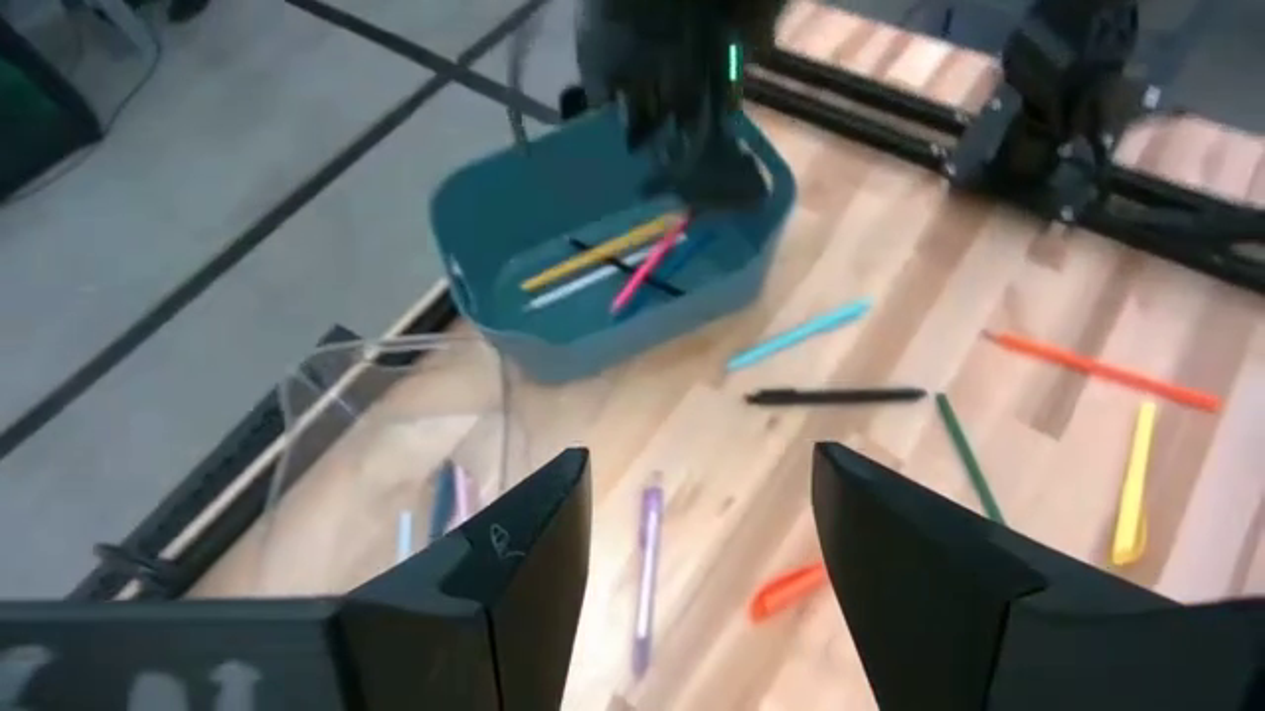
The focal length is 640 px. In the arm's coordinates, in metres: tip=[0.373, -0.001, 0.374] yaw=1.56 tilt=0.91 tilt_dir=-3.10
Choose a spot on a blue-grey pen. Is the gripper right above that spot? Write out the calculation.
Blue-grey pen: pixel (653, 496)
Where the gripper would land: (688, 687)
Gap right in the image: about -0.023 m
Gap up in the image: about 0.135 m
Image right, in the arm's axes = (cos(yaw), sin(yaw)) = (cos(1.56), sin(1.56)) = (0.011, 1.000)
Image up, in the arm's axes = (-sin(yaw), cos(yaw)) = (-1.000, 0.011)
Move = gap right * image right + gap up * image up = -0.023 * (0.011, 1.000) + 0.135 * (-1.000, 0.011) = (-0.135, -0.022) m
Target = tip + move = (0.373, -0.001) + (-0.135, -0.022) = (0.238, -0.023) m
Distance to move = sqrt((-0.135)^2 + (-0.022)^2) = 0.137 m
Lined up (within 0.02 m)? 0.137 >= 0.02, so no
